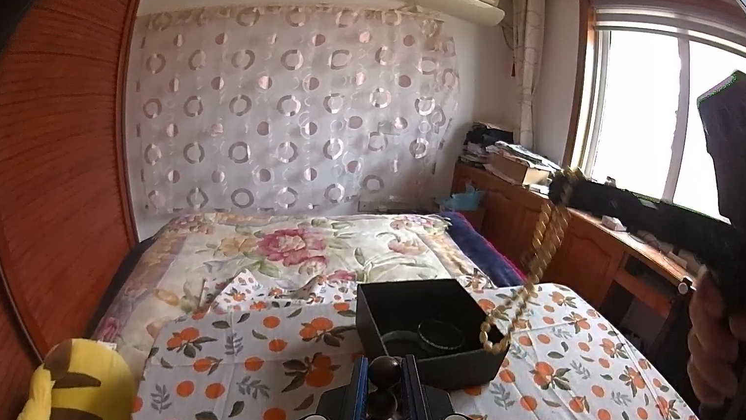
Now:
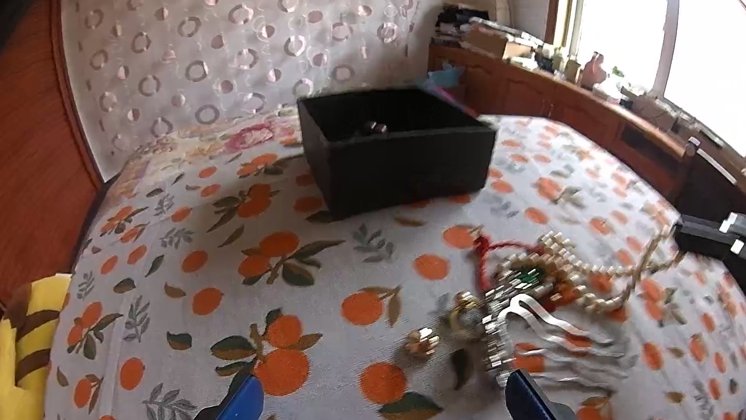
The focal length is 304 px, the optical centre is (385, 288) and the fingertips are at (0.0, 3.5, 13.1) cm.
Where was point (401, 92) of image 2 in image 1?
[442, 280]
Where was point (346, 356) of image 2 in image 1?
out of view
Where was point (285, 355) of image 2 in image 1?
out of view
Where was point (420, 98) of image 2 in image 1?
[454, 292]
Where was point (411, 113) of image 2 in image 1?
[445, 303]
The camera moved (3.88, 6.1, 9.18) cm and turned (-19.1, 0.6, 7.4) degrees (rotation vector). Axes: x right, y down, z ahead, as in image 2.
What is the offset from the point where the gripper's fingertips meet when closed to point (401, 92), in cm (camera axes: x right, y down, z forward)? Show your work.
In image 1: (442, 280)
Lens distortion: too large to triangulate
Depth by eye ≈ 25.6 cm
Right of the camera ≈ 1.6 cm
Down from the camera ≈ -19.5 cm
From the fingertips = (right, down, depth) - fingertips = (1.6, -19.5, 25.6) - (0.0, 3.5, 13.1) = (1.6, -23.0, 12.5) cm
Between the fingers? no
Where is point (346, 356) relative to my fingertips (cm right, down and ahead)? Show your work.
In image 1: out of view, so can't triangulate
Depth by eye ≈ 14.1 cm
Right of the camera = (x - centre x) * depth / focal length = (346 - 385) * 14.1 / 304 = -1.8 cm
Down from the camera = (y - centre y) * depth / focal length = (356 - 288) * 14.1 / 304 = 3.2 cm
From the fingertips = (right, down, depth) - fingertips = (-1.8, 3.2, 14.1) - (0.0, 3.5, 13.1) = (-1.8, -0.3, 1.0) cm
Between the fingers? maybe
